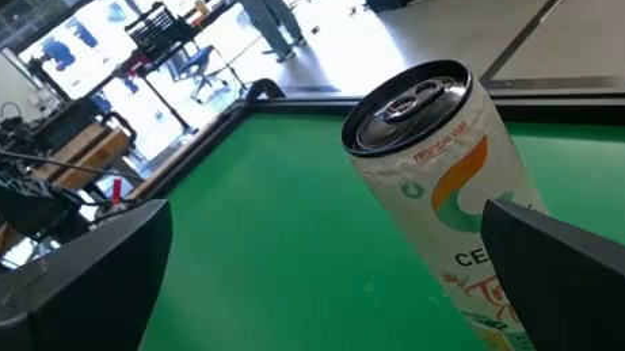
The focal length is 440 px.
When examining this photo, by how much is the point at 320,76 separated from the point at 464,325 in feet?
9.66

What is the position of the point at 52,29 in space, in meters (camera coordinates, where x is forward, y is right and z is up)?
(3.418, -2.113, 1.187)

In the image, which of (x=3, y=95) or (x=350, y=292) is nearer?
(x=350, y=292)

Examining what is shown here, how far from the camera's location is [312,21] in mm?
3674

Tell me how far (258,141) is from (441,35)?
2.13m

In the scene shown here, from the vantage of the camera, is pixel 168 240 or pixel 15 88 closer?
pixel 168 240

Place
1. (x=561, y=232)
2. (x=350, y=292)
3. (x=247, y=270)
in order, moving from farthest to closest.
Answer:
(x=247, y=270) → (x=350, y=292) → (x=561, y=232)

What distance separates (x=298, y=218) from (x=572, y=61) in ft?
5.56

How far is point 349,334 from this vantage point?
0.33m

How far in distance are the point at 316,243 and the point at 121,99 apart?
3.24 metres

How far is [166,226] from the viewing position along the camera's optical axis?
103 mm

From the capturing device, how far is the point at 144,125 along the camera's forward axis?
330.6 centimetres

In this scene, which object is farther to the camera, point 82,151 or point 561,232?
point 82,151

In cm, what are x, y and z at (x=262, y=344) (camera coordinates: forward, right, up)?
(36.7, -4.2, -13.9)

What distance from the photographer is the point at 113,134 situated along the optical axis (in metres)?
1.67

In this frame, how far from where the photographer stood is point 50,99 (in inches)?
122.66

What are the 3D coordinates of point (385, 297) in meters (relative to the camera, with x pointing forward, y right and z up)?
(0.333, 0.054, -0.090)

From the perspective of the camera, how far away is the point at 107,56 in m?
3.46

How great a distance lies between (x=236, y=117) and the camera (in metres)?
0.82

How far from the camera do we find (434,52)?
2413 mm

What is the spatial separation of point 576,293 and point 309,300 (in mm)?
310

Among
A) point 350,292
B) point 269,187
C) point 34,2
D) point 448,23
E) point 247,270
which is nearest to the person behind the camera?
point 350,292

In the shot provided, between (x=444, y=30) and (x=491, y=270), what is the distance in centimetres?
262.0
